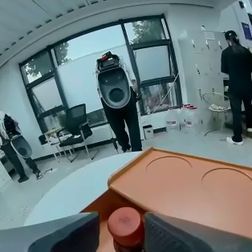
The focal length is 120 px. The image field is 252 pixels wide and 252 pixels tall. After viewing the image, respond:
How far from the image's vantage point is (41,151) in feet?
9.142

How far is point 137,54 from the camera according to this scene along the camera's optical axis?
8.721 feet

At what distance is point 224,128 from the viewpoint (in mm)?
2129

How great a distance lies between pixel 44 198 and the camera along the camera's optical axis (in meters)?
0.285

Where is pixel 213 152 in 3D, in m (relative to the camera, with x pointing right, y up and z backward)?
(1.233, -0.321, -1.466)

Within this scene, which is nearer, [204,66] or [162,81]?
[204,66]

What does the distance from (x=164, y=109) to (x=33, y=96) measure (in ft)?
11.026

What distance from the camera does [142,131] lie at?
2.504 metres

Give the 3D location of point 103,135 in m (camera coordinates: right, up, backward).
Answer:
(-0.512, -0.224, -2.793)

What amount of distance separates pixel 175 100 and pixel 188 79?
0.698 metres

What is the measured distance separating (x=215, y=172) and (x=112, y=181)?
17.8 centimetres

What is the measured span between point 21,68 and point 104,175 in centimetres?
392.6

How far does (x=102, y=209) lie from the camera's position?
0.183 meters

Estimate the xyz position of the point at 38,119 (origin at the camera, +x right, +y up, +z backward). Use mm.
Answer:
(-2354, 259, -2894)

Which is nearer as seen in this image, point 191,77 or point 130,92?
point 130,92

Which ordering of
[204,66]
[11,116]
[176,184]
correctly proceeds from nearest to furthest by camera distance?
1. [176,184]
2. [204,66]
3. [11,116]

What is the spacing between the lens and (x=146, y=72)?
2.757 m

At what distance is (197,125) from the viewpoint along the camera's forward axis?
215.6cm

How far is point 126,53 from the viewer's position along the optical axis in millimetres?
2635

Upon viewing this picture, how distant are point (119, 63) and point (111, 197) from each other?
4.816 ft

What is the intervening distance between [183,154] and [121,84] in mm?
1224

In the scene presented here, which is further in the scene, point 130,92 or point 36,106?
point 36,106

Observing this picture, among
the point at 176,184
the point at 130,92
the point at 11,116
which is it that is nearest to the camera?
the point at 176,184
